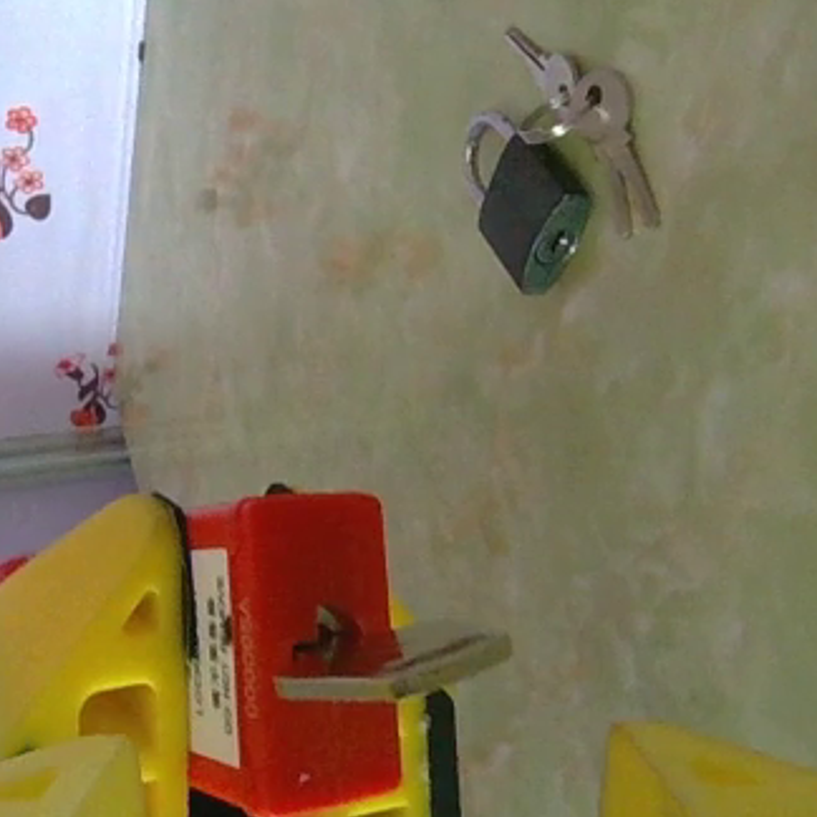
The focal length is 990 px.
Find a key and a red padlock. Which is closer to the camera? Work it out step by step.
Key: at (603, 102), depth ≈ 23.2 cm
Red padlock: at (288, 568), depth ≈ 12.2 cm
Depths: 12.2 < 23.2
Answer: red padlock
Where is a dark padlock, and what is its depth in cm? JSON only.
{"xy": [535, 202], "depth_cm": 24.5}
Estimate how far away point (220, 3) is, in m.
0.489
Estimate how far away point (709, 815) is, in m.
0.072
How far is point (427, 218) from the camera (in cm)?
32.1
